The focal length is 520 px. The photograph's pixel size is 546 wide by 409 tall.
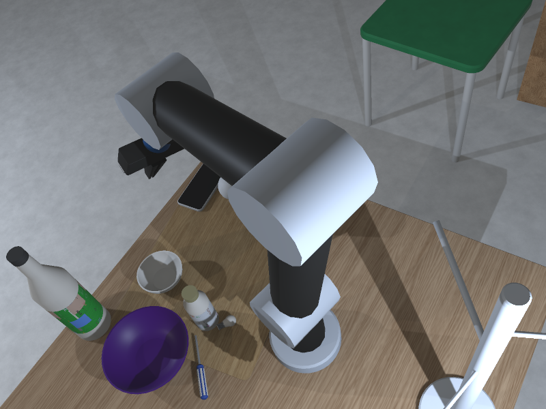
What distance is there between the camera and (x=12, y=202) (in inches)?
87.25

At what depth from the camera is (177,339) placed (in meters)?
1.05

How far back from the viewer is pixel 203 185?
4.182 ft

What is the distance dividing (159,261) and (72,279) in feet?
0.73

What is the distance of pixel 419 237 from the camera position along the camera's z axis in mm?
1106

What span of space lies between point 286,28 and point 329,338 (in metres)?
1.97

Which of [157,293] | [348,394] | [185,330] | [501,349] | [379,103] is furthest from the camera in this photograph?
[379,103]

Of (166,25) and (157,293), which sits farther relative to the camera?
(166,25)

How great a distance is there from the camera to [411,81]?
2239mm

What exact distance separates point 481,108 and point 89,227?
1.63 m

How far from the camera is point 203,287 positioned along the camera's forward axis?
1.12 metres

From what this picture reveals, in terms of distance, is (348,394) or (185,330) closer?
(348,394)

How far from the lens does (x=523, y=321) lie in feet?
3.18

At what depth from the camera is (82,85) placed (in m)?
2.60

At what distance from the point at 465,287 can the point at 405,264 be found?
422mm

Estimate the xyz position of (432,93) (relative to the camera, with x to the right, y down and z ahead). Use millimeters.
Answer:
(667, -467, 2180)

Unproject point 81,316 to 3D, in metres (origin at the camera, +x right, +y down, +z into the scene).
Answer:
(-0.373, 0.219, 1.014)
